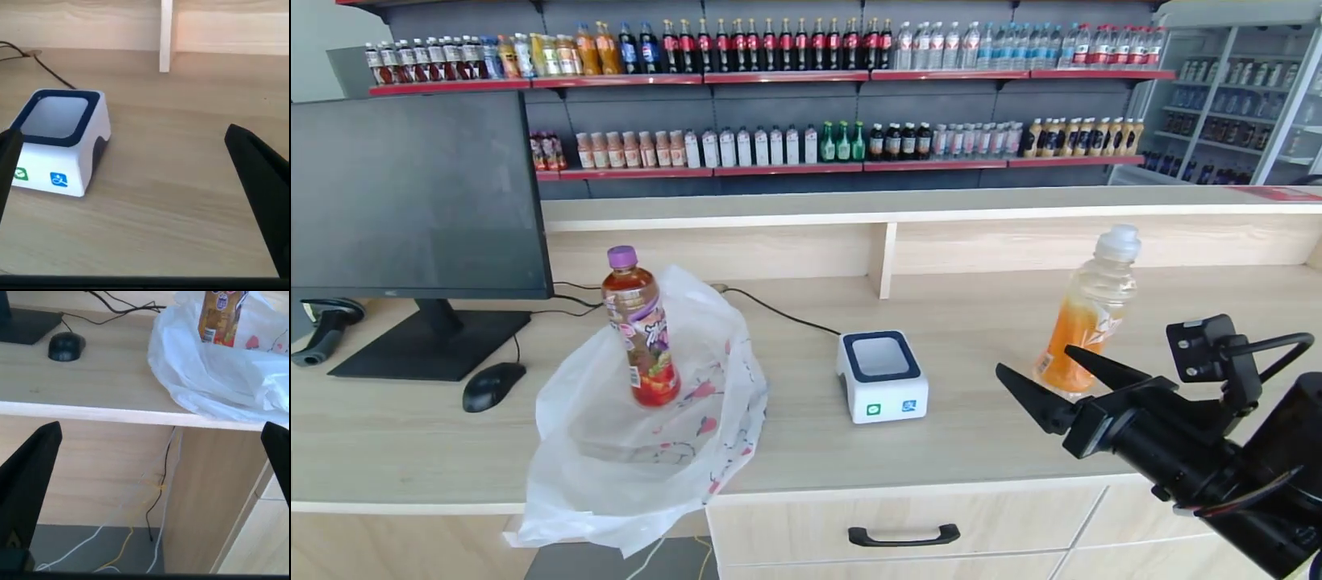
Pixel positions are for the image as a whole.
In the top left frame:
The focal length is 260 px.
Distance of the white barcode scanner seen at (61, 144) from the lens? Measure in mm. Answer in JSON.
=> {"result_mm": 243}
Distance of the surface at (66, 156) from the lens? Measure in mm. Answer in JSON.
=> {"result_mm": 237}
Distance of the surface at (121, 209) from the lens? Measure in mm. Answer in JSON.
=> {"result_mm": 250}
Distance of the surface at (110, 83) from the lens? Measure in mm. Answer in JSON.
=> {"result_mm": 445}
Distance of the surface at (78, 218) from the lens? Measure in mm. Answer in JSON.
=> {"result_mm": 240}
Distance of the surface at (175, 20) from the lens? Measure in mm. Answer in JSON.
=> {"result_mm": 474}
